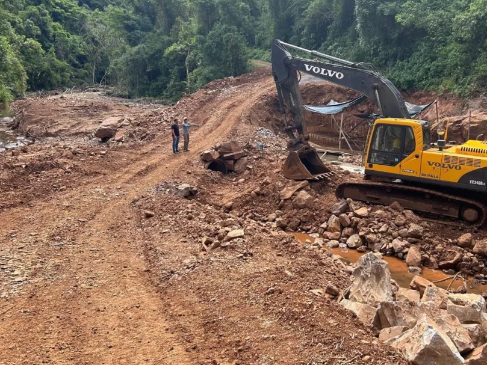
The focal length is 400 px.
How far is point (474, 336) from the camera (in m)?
4.383
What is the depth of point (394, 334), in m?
4.312
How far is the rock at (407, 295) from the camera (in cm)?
606.6
